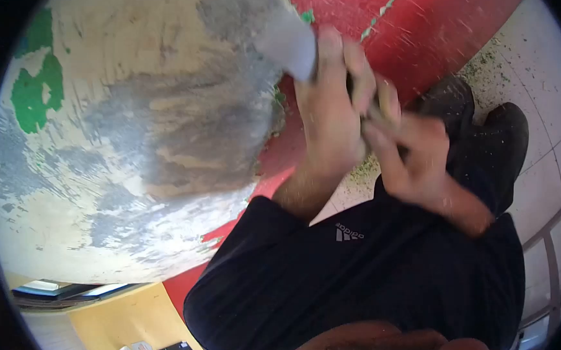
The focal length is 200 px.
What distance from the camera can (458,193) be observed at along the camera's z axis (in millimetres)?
158

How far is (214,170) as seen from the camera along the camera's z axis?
268 mm

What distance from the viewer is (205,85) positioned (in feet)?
0.448

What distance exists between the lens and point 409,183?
142mm

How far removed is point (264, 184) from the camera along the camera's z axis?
18.03 inches

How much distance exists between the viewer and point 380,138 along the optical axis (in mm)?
144

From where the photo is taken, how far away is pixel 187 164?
0.221m
